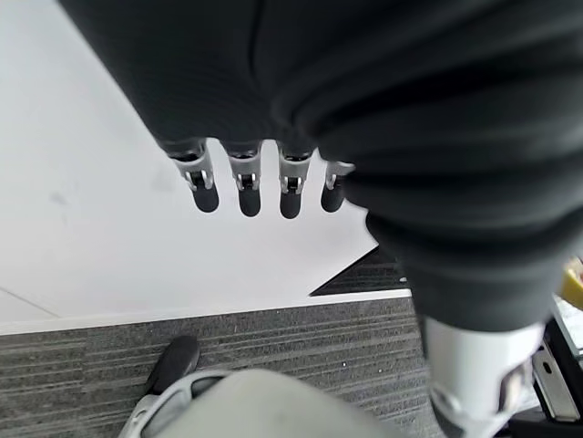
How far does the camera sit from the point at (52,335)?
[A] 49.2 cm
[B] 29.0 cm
[A]
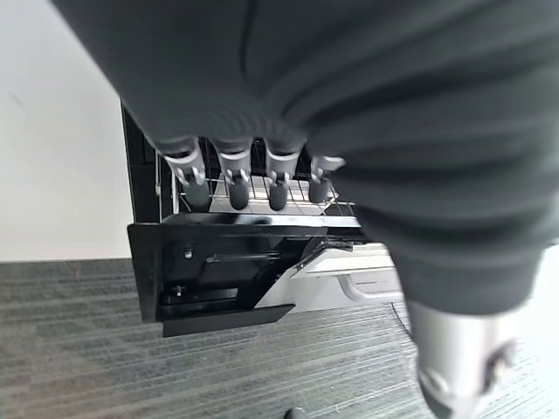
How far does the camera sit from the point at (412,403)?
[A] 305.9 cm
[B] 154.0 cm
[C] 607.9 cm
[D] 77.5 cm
[D]
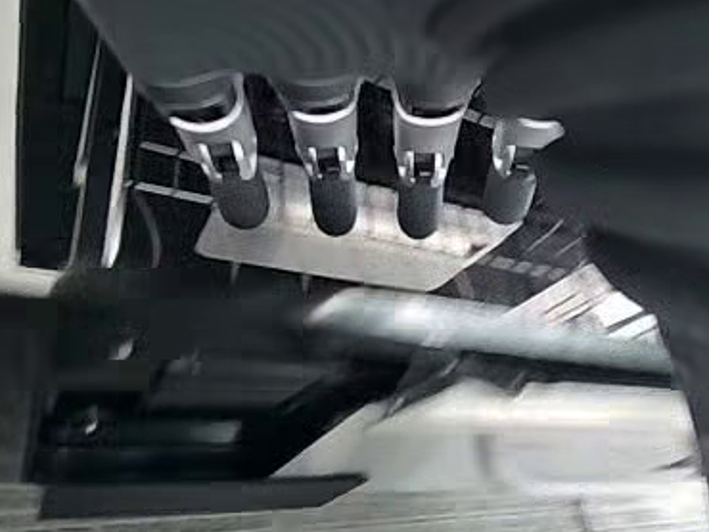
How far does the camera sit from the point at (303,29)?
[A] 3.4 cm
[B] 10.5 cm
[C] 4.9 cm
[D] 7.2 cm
[D]
